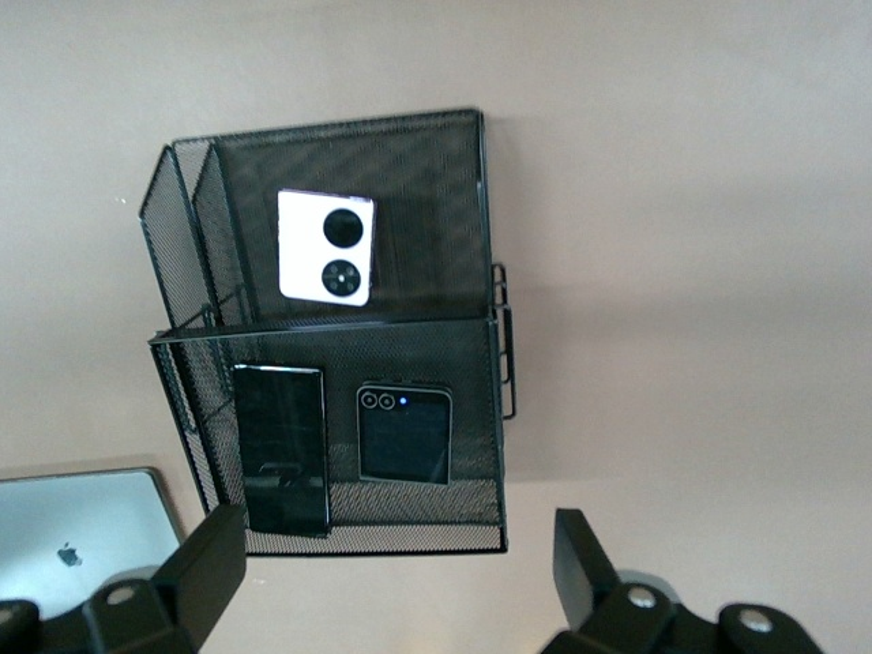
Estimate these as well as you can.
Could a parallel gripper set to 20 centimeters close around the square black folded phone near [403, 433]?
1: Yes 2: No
1
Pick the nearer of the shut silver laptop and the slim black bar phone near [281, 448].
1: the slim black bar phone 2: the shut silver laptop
1
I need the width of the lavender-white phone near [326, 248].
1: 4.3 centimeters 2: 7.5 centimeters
2
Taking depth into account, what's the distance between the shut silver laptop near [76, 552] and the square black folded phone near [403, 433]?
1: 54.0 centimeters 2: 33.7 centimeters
1
